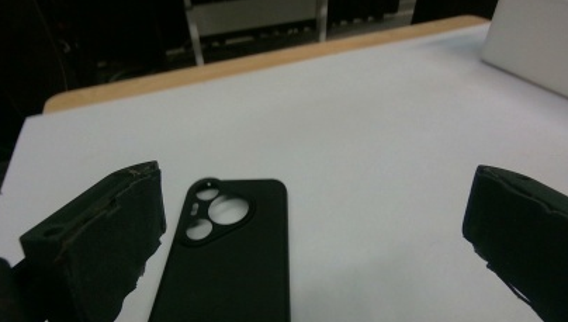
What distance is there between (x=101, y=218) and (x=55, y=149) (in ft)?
0.97

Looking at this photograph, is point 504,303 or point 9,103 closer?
point 504,303

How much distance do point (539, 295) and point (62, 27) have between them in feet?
6.64

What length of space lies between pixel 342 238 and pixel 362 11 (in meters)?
2.54

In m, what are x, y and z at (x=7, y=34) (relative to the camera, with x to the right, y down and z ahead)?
(-0.901, -0.413, 1.000)

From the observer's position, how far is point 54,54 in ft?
3.63

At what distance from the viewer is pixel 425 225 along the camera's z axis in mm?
219

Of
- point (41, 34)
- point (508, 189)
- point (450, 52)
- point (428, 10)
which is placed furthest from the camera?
point (428, 10)

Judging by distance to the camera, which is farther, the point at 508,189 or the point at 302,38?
the point at 302,38

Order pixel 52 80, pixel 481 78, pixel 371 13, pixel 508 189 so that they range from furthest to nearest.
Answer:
pixel 371 13 → pixel 52 80 → pixel 481 78 → pixel 508 189

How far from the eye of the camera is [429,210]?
0.755 ft

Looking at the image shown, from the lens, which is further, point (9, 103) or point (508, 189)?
point (9, 103)

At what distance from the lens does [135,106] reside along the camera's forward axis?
354mm

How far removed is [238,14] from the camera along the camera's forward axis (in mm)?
1633

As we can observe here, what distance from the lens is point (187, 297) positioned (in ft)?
0.57

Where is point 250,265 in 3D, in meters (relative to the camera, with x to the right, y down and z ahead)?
(-0.020, 0.065, 0.189)

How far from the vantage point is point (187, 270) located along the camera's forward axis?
7.36 inches

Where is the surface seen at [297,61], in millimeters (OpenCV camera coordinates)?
(21, -156, 480)

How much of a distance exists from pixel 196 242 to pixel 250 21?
170.0cm

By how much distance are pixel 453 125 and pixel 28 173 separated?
406mm

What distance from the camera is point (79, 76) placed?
1421 mm

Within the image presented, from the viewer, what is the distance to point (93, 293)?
62 millimetres

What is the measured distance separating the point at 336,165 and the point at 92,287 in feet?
0.75
